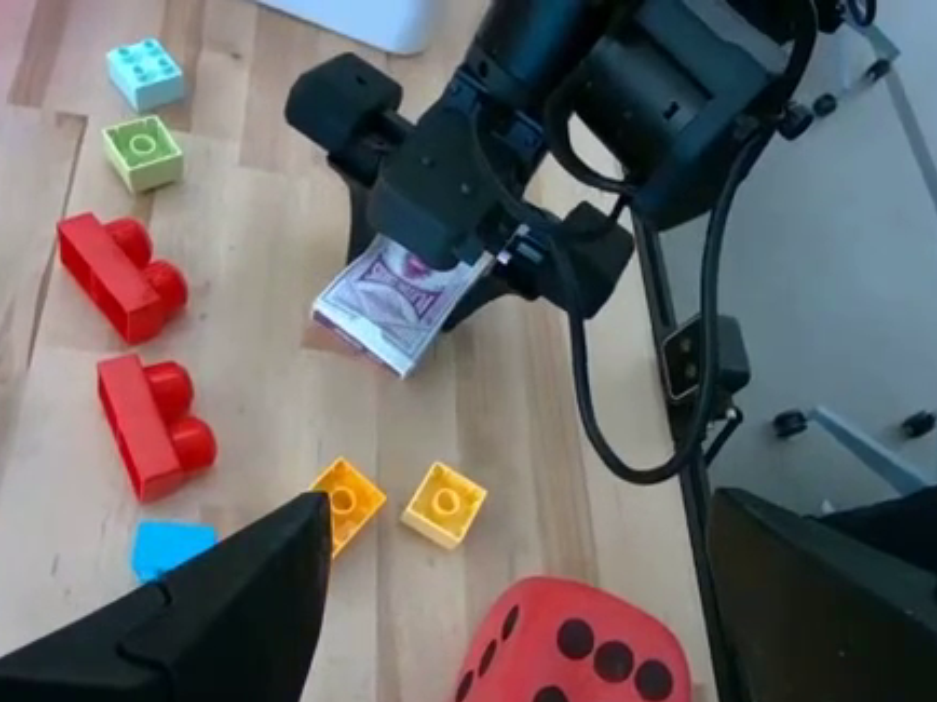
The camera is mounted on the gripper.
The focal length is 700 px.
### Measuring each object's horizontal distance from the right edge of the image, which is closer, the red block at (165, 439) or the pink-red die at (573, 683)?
the pink-red die

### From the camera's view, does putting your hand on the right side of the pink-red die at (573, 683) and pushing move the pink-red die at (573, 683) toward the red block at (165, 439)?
yes

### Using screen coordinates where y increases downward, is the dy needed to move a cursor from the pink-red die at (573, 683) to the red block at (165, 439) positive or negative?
negative

